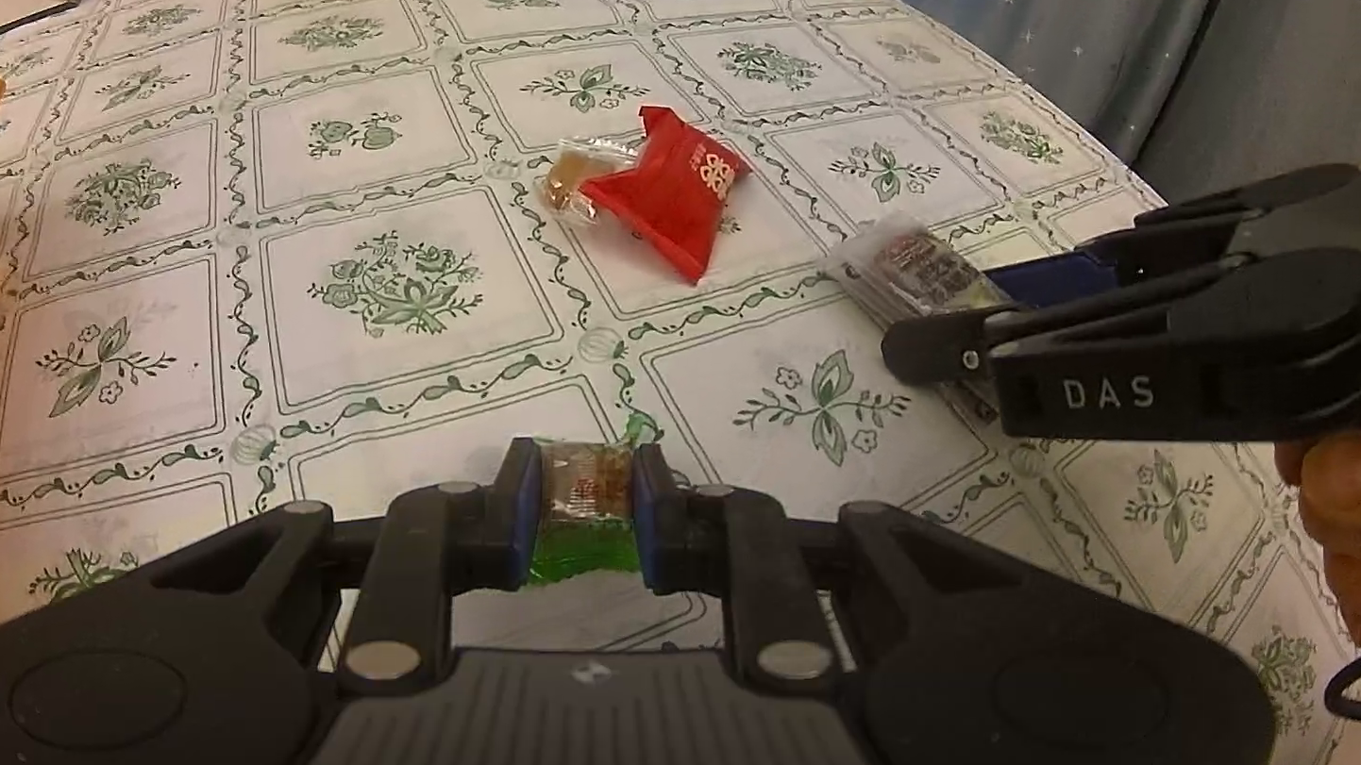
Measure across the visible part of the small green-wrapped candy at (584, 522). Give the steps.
Physical size: about 2.6 cm
Opposite edges: (584, 442), (584, 572)
Apparent size = 572 - 442 = 130 px
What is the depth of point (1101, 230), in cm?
26.2
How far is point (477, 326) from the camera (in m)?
0.205
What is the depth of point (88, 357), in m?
0.184
